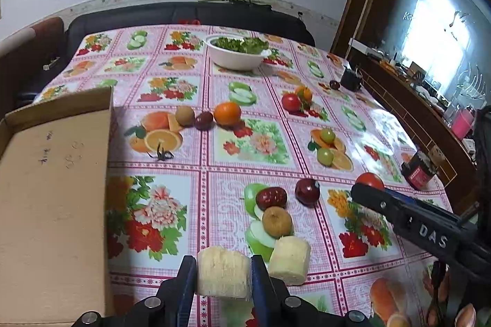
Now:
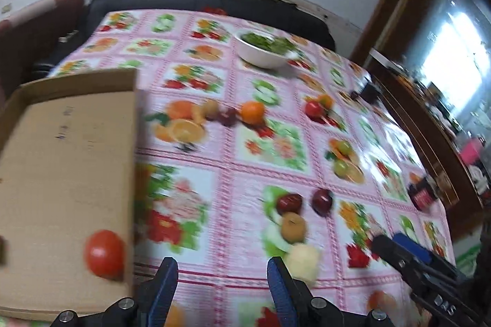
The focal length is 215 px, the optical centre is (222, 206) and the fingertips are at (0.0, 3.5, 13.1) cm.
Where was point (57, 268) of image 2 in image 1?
[43, 284]
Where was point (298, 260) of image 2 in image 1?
[284, 255]
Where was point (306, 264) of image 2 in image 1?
[293, 258]
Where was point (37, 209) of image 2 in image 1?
[23, 230]
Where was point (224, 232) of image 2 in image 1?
[205, 234]
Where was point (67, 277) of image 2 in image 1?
[52, 291]
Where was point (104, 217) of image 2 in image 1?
[84, 232]
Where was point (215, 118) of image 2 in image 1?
[191, 124]
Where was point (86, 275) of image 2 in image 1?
[69, 288]
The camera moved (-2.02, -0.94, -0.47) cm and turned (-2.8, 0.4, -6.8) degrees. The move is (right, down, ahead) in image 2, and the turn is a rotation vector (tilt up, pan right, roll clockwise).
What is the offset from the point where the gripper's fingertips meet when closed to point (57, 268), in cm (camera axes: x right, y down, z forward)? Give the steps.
Match in image 1: (43, 284)
Lens distortion: too large to triangulate
Estimated depth ≈ 13.1 cm
Right of the camera ≈ -13.3 cm
Down from the camera ≈ 5.0 cm
From the fingertips = (right, down, depth) - fingertips = (-13.3, 5.0, 13.1) - (0.0, 3.5, 13.1) = (-13.3, 1.5, 0.0) cm
Between the fingers? no
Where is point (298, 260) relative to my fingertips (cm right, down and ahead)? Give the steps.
Match in image 1: (284, 255)
Lens distortion: too large to triangulate
Estimated depth ≈ 16.3 cm
Right of the camera ≈ 6.2 cm
Down from the camera ≈ 4.4 cm
From the fingertips = (right, down, depth) - fingertips = (6.2, 4.4, 16.3) - (0.0, 3.5, 13.1) = (6.2, 0.9, 3.2) cm
Between the fingers? no
